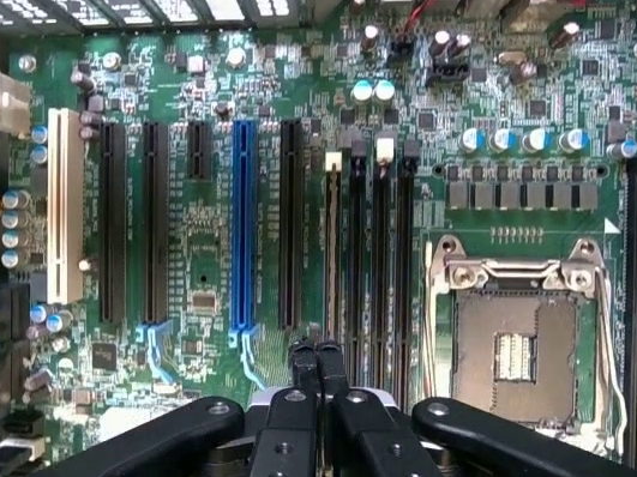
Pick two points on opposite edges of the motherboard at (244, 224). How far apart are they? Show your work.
Physical size ≈ 27.2 cm
Edges: (5, 226), (633, 222)
Size in the image = √((633 - 5)² + (226 - 222)²) = 628 px
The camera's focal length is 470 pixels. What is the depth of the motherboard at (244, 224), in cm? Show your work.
Depth = focal length · physical size / size in the image = 470 · 27.2 / 628 = 20.4 cm
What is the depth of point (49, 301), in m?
0.205
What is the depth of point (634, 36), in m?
0.194
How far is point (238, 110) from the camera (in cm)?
21.2
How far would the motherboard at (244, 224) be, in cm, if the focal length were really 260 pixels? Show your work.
Depth = focal length · physical size / size in the image = 260 · 27.2 / 628 = 11.3 cm
